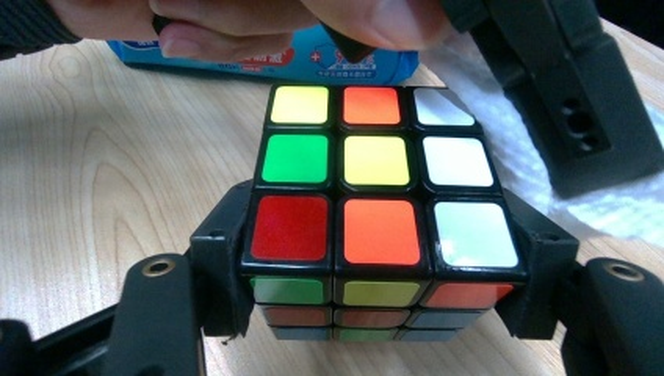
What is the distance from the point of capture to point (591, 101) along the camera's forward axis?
2.88 inches

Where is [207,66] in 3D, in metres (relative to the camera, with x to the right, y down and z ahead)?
(-0.080, -0.078, 0.219)

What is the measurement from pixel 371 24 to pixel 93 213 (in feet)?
0.51

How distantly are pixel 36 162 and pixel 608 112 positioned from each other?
0.23 meters

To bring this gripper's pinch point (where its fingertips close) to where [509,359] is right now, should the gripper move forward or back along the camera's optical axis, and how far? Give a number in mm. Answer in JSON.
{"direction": "forward", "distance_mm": 26}

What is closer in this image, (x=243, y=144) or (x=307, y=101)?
(x=307, y=101)

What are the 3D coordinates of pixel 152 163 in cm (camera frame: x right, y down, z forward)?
(-9.5, -1.3, 18.1)

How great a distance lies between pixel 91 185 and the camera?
168 millimetres

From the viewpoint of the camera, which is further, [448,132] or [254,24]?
[254,24]

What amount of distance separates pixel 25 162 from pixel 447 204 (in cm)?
20.8

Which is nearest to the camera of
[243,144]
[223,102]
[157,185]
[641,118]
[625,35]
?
[641,118]

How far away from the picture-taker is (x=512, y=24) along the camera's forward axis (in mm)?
65

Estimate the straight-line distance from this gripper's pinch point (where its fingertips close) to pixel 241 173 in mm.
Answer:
92

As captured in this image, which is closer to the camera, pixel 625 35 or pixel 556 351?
pixel 556 351

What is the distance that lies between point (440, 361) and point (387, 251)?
0.10 meters

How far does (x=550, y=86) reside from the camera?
74 mm

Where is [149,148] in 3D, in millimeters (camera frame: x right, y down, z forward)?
(-100, -22, 187)

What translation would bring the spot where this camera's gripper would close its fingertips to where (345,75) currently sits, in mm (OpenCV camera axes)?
(0, -79, 109)

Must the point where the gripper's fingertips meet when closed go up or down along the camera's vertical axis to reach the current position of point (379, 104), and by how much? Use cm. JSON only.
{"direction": "up", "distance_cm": 2.6}

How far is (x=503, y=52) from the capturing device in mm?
73

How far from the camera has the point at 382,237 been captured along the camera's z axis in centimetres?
6.2

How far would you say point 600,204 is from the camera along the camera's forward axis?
89mm

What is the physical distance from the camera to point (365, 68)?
21.9 cm

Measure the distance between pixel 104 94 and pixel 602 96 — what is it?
24.4 centimetres

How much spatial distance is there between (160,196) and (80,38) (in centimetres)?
7.7

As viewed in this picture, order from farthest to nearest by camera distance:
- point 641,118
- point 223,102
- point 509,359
point 223,102
point 509,359
point 641,118

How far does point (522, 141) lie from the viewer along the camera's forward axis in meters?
0.09
